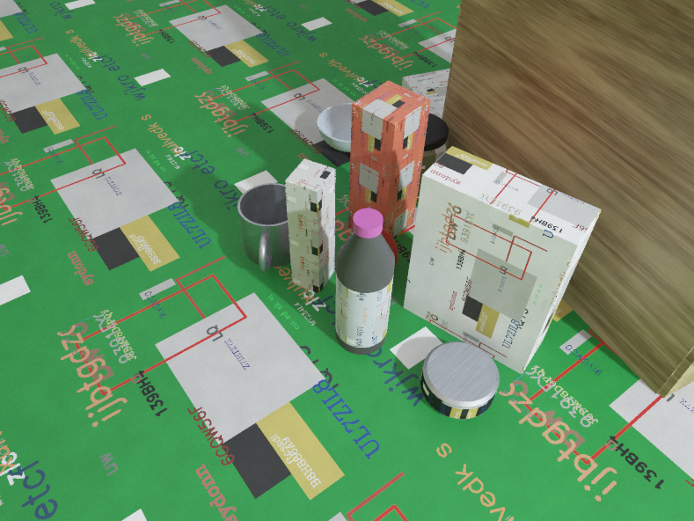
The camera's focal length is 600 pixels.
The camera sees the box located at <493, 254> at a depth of 0.616 m.
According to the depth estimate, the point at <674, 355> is 0.648 m from the camera.
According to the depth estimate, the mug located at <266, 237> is 0.757 m from the camera.
